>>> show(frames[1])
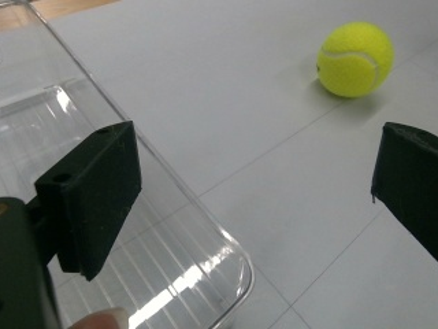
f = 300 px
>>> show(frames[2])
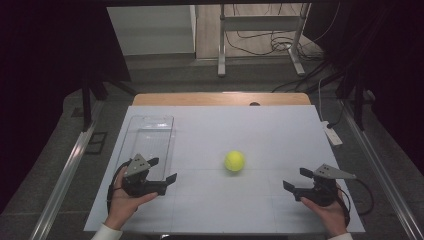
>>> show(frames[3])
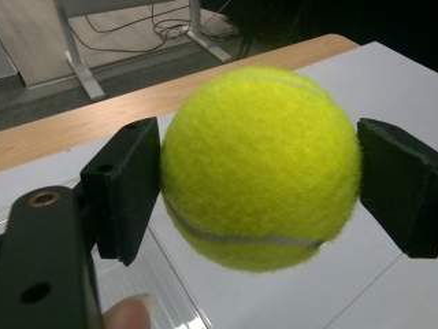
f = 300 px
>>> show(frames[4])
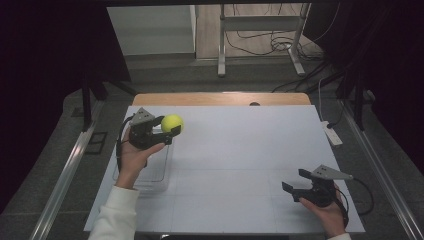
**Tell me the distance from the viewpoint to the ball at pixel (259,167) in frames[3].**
65 millimeters

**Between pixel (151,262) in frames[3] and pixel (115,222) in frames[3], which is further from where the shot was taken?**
pixel (151,262) in frames[3]

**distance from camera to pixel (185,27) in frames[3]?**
2204 millimeters

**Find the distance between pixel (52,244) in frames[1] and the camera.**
73 millimeters

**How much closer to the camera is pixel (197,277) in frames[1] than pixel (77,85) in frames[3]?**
1494 millimeters

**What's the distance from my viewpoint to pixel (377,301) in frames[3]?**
240 millimeters

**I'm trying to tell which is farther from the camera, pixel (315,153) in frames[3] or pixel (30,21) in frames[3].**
pixel (30,21) in frames[3]

